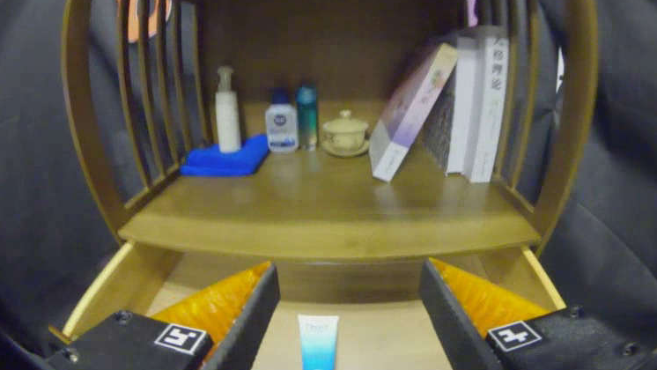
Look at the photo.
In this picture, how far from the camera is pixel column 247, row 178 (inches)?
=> Approximately 18 in
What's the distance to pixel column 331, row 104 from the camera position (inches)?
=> Approximately 21 in
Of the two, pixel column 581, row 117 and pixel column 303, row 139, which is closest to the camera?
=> Pixel column 581, row 117
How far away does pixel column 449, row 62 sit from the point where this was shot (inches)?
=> Approximately 13 in
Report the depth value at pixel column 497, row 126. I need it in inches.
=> Approximately 13 in
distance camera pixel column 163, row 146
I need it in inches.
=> Approximately 16 in
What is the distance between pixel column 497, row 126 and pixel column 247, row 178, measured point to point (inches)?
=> Approximately 15 in
